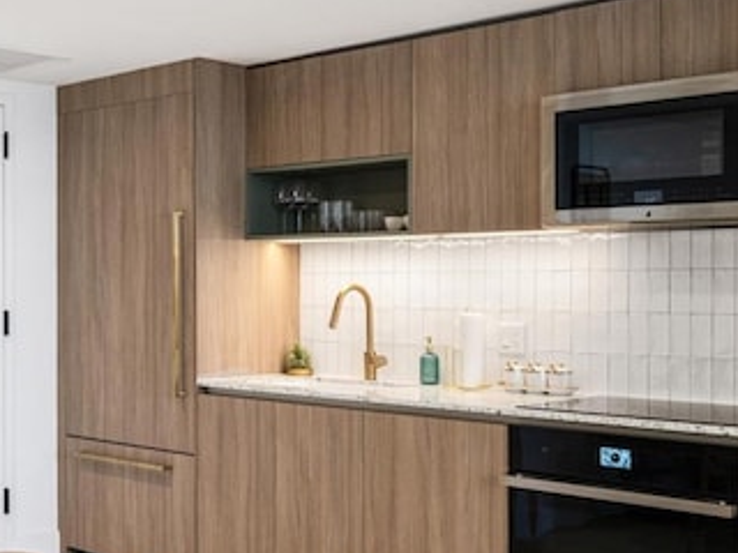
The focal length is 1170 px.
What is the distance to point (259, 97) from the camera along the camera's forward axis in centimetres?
516

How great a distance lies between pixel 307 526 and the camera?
4567mm

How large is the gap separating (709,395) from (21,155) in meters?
3.28

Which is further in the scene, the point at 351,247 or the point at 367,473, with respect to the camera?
the point at 351,247

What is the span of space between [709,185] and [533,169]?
0.67 meters

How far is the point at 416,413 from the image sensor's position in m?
4.22

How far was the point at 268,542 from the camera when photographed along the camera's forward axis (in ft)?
15.4

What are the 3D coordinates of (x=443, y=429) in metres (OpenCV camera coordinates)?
(0.26, 0.54, 4.13)

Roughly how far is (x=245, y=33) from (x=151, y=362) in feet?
5.12

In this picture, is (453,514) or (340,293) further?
(340,293)

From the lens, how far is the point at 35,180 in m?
5.56

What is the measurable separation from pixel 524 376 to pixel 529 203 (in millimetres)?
710

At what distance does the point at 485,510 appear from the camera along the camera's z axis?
402 cm

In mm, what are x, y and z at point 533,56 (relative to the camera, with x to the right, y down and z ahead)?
(573, -776, 4219)

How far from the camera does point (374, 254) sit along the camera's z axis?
5.12 metres

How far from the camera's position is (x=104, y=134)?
17.7ft

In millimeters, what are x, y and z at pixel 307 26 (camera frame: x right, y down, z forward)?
(-234, -947, 4426)

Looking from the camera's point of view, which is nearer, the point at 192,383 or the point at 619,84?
the point at 619,84

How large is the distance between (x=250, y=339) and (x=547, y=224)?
1.64 meters

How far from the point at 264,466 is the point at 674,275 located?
5.72 ft

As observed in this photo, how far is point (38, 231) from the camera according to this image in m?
5.56
